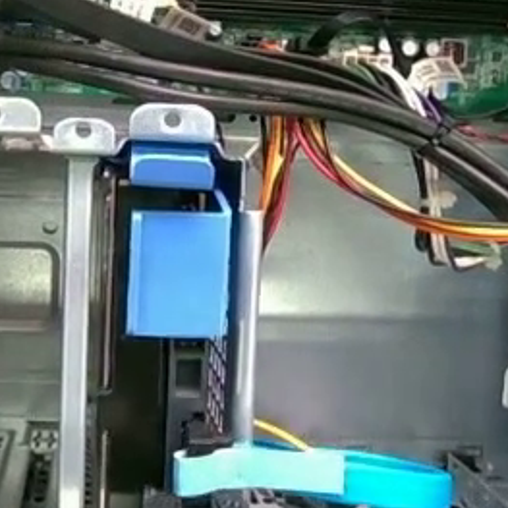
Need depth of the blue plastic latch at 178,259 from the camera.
15.9 cm
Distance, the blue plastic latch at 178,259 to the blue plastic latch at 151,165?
2.1 cm
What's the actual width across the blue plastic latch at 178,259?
2.1 cm
